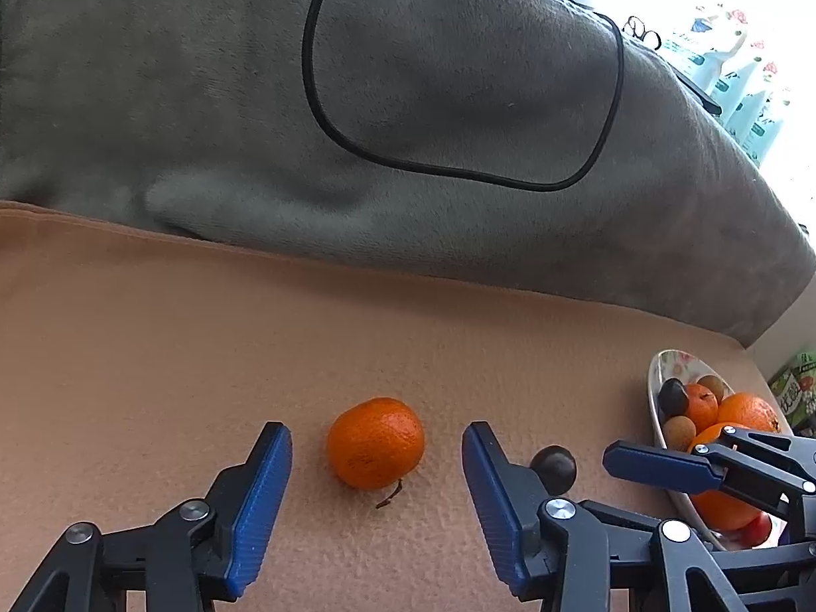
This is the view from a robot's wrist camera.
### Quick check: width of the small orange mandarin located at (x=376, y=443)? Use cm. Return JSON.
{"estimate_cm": 3.4}

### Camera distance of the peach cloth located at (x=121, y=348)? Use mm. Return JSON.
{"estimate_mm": 154}

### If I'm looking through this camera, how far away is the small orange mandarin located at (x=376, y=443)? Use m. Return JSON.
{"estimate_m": 0.138}

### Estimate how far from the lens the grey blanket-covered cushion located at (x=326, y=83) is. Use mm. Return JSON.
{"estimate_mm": 152}

